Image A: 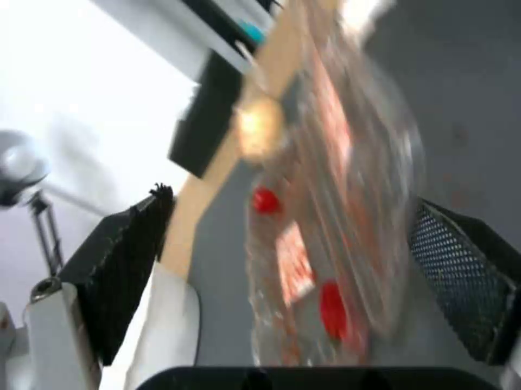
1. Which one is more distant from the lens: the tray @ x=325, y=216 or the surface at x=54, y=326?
The tray @ x=325, y=216.
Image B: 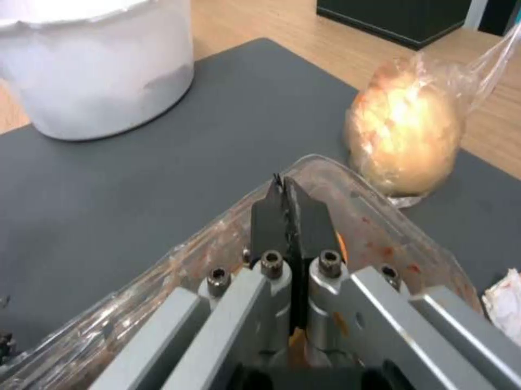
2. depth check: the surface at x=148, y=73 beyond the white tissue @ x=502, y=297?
Yep.
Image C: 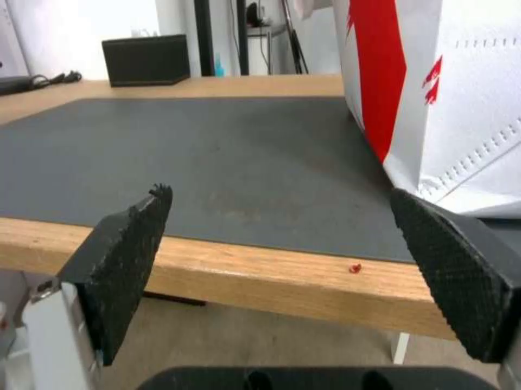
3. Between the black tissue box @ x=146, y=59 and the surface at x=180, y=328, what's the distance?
~0.837m.
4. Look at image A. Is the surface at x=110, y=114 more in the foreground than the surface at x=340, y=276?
Nope.
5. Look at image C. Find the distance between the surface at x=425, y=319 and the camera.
~0.165m.
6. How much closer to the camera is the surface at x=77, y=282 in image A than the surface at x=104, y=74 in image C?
0.826m.
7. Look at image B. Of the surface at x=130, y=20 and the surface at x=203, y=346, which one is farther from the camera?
The surface at x=130, y=20.
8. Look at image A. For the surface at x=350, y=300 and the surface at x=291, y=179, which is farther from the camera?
The surface at x=291, y=179.
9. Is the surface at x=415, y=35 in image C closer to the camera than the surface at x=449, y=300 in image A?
Nope.
